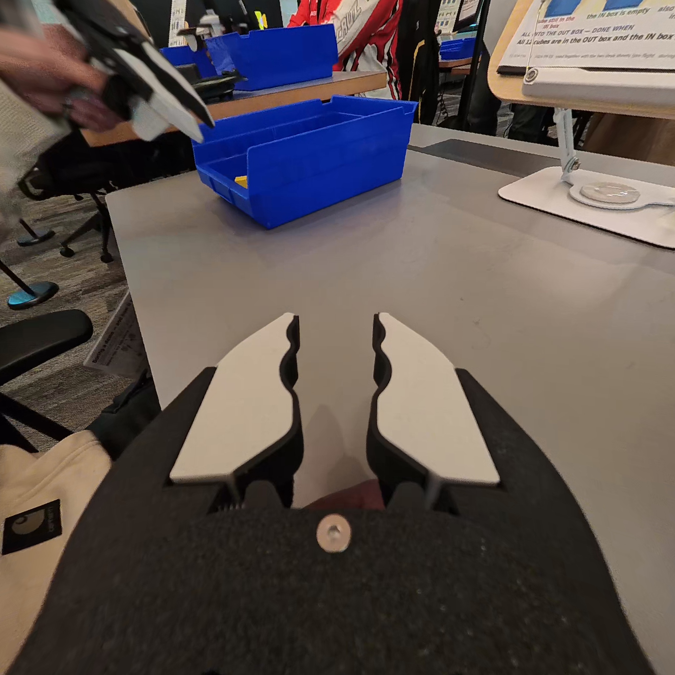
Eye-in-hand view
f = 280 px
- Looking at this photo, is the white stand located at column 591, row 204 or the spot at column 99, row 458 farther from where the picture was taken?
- The white stand located at column 591, row 204
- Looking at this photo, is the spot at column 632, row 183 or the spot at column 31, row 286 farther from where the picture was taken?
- The spot at column 31, row 286
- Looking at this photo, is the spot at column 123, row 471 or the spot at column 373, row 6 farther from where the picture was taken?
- The spot at column 373, row 6
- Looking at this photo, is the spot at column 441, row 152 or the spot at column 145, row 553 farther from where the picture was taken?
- The spot at column 441, row 152
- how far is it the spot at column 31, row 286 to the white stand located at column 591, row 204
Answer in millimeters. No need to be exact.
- 2556 mm
